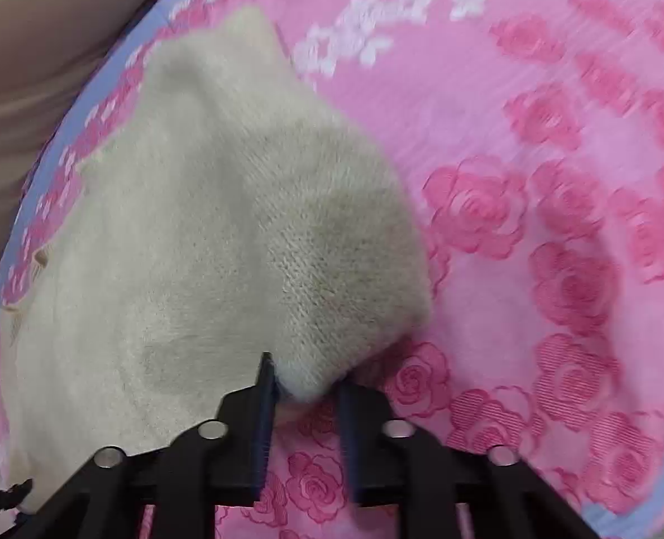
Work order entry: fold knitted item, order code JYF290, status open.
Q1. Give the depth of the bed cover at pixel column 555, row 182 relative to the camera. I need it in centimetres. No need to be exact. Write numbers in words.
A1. eleven centimetres

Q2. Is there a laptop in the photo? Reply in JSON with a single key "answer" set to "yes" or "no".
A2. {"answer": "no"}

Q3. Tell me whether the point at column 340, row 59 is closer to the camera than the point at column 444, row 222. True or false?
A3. false

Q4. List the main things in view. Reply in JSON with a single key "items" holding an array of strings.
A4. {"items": ["cream knitted fabric item", "pink floral cloth with blue areas", "black gripper"]}

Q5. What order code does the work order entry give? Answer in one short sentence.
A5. The order code is JYF290.

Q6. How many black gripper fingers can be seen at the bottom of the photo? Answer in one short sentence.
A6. There are two black gripper fingers.

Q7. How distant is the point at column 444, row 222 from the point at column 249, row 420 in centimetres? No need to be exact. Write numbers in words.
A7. nine centimetres

